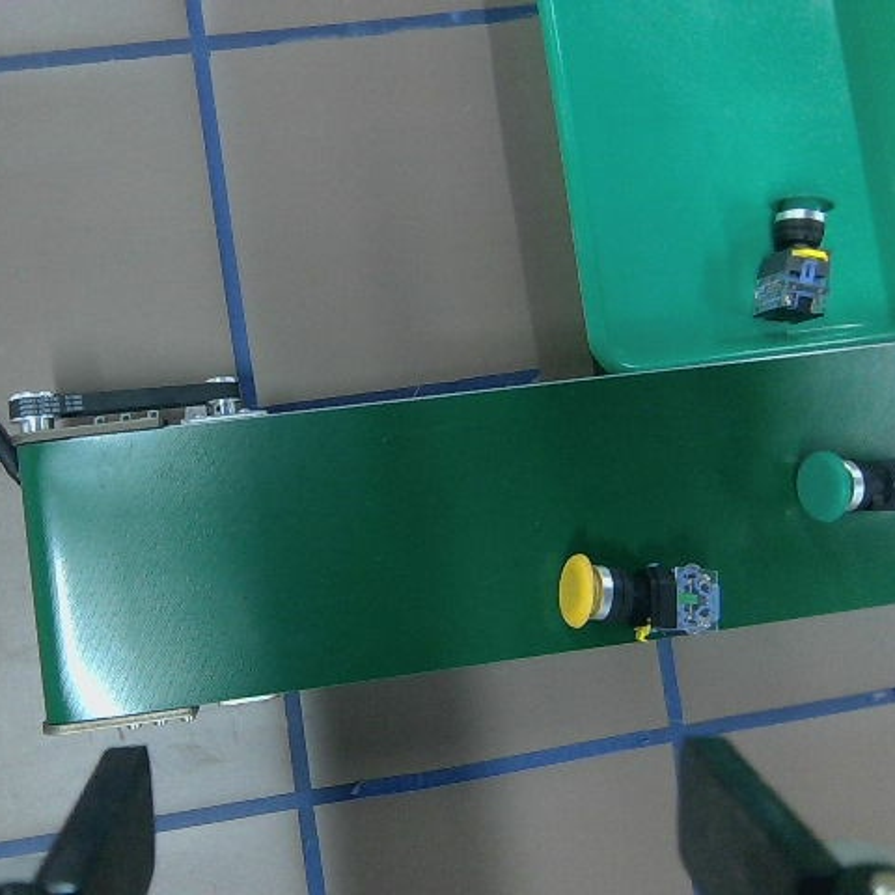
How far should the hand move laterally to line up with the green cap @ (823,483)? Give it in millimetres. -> 251 millimetres to the right
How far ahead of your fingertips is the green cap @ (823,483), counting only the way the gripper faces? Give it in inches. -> 12.6 inches
